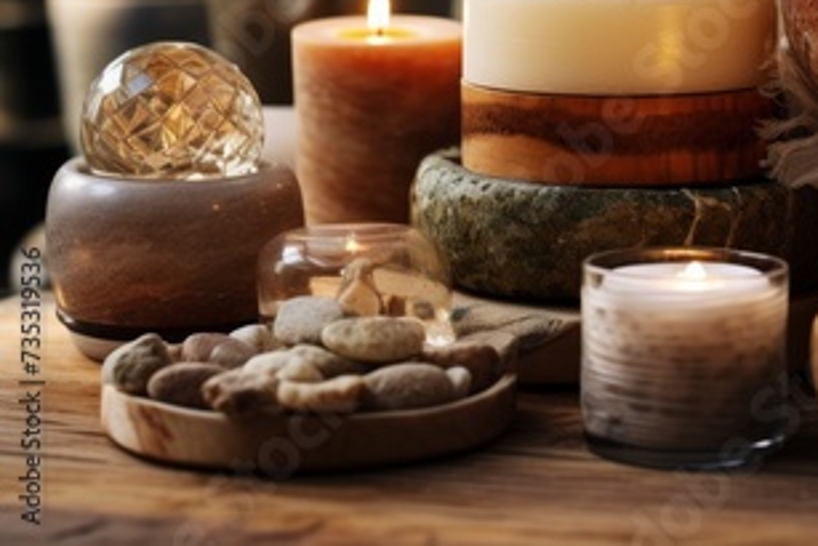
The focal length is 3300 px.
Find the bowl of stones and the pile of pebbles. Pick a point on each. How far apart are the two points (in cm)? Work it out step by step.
Bowl of stones: at (310, 392), depth ≈ 109.5 cm
Pile of pebbles: at (310, 366), depth ≈ 111.6 cm
Gap in the image plane ≈ 0.8 cm
Depth gap = 111.6 - 109.5 = 2.1 cm
Straight-line distance = sqrt(gap in the image plane^2 + depth gap^2) = sqrt(0.8^2 + 2.1^2) = 2.2 cm
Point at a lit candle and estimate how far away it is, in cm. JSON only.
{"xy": [619, 38], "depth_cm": 119.0}
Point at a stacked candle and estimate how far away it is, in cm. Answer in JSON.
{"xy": [616, 38], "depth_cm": 119.0}
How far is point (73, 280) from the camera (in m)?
1.246
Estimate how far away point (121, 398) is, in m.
1.125
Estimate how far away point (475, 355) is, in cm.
114.2
